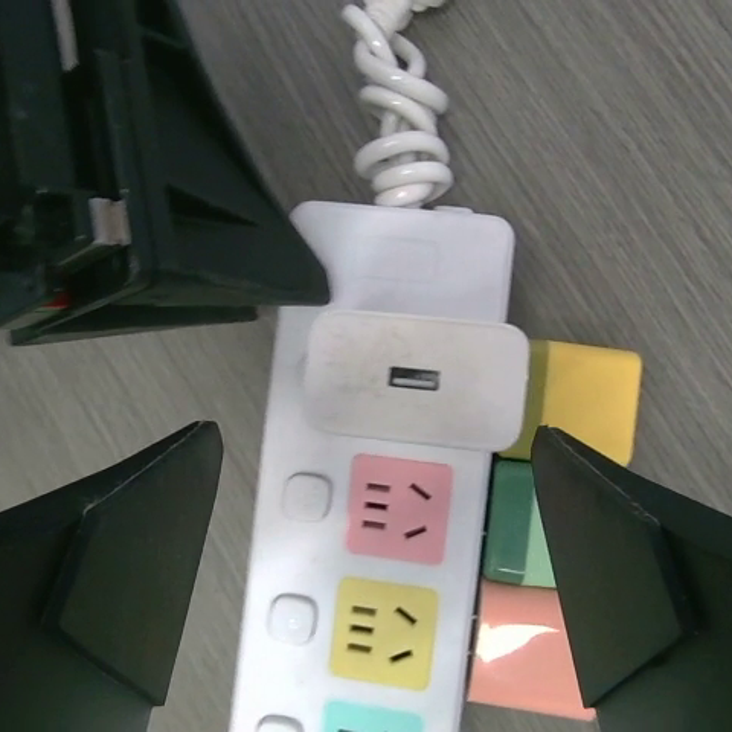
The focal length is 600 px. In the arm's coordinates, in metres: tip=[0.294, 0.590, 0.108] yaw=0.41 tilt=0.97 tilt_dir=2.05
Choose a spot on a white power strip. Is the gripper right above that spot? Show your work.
White power strip: pixel (357, 626)
Spot straight below the gripper: (373, 437)
Error right in the image ≈ -0.012 m
Error up in the image ≈ -0.065 m
Image right, in the arm's axes = (cos(yaw), sin(yaw)) = (cos(0.41), sin(0.41)) = (0.917, 0.399)
Image up, in the arm's axes = (-sin(yaw), cos(yaw)) = (-0.399, 0.917)
Move = error right × image right + error up × image up = -0.012 × (0.917, 0.399) + (-0.065) × (-0.399, 0.917) = (0.015, -0.064) m
Target = tip + move = (0.294, 0.590) + (0.015, -0.064) = (0.309, 0.526) m
Length of the move = √(0.015² + (-0.064)²) = 0.066 m
Lined up (within 0.02 m)? 0.066 ≥ 0.02, so no
